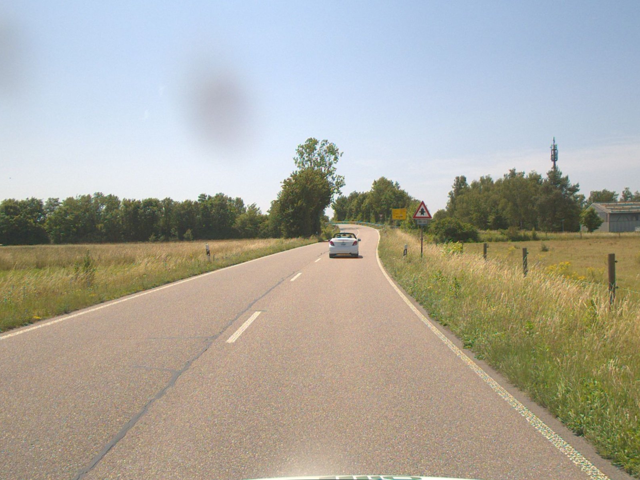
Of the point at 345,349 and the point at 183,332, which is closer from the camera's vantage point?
the point at 345,349

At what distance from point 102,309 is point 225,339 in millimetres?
4799

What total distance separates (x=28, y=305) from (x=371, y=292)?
8.40m

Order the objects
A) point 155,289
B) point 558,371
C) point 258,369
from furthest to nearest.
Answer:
1. point 155,289
2. point 258,369
3. point 558,371

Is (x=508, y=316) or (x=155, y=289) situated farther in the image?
(x=155, y=289)

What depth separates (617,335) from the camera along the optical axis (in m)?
7.44

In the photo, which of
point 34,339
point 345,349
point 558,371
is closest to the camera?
point 558,371

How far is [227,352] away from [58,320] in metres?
4.43

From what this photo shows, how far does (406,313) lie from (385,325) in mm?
1666

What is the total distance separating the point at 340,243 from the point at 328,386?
97.2ft

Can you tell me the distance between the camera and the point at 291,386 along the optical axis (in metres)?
6.56

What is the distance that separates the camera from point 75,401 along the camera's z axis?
604cm

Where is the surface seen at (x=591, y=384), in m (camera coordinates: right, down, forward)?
(2.32, 1.18, 5.46)

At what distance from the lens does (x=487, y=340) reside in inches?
339

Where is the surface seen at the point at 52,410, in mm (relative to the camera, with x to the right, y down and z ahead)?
(-2308, 1400, 5644)

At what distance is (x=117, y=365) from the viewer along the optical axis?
7588 mm

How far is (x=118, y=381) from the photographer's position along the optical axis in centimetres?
684

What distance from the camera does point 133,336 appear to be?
32.0ft

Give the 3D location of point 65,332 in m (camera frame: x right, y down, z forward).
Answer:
(-3.97, 1.37, 10.18)

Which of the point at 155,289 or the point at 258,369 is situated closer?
the point at 258,369

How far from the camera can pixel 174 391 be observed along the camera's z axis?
6364 mm

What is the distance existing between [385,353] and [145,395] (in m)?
3.34

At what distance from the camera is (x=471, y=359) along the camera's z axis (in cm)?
817
